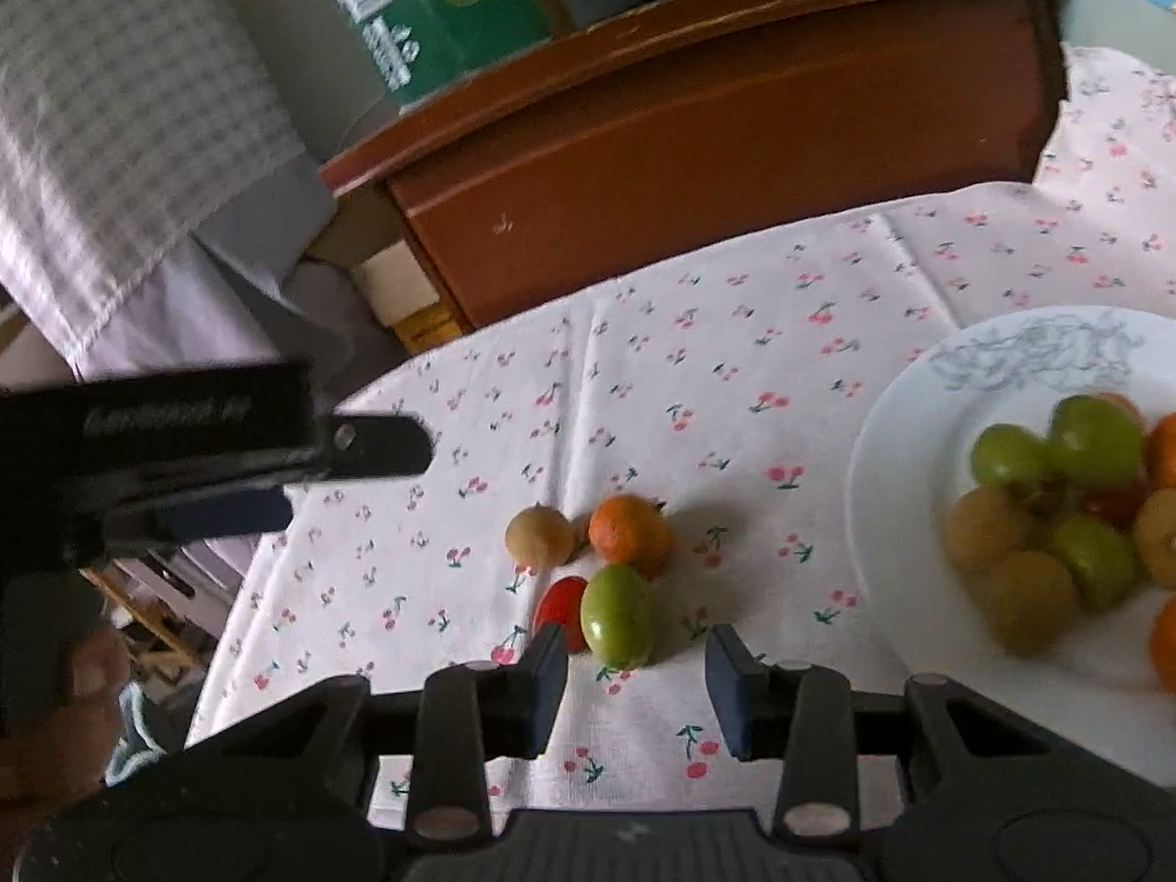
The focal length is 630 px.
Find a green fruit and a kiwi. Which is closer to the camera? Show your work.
Green fruit: at (613, 610), depth ≈ 20.5 cm
Kiwi: at (984, 526), depth ≈ 16.6 cm
Compare the depths: 16.6 < 20.5
Closer to the camera: kiwi
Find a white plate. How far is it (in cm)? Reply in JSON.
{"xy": [1003, 370], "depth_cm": 22.5}
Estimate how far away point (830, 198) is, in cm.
36.0
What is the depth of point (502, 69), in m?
0.296
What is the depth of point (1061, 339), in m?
0.220
